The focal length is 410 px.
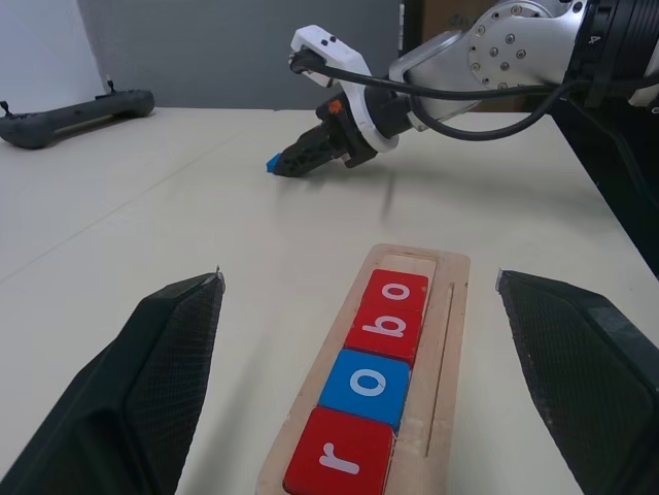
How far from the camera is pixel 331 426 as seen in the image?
138mm

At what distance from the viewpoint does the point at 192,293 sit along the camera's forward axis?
0.275 ft

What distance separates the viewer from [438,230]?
306mm

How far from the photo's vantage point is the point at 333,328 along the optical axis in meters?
0.201

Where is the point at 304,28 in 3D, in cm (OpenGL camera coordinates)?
(-2.2, 17.4, -32.3)

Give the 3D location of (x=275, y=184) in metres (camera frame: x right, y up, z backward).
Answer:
(-0.054, 0.062, -0.398)

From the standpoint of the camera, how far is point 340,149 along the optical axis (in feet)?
1.194

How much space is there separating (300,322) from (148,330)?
0.160 metres

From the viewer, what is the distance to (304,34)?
1.044 feet

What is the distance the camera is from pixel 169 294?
0.262 feet

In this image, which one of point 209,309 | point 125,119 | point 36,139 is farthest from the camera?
point 125,119

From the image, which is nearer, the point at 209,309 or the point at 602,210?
the point at 209,309

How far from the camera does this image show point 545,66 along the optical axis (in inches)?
10.65

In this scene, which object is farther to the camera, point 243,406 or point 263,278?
point 263,278

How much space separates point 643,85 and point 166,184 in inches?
15.63

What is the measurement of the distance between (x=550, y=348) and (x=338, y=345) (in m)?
0.118

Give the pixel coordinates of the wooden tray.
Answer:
(448, 340)

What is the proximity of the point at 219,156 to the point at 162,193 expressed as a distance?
0.348 ft
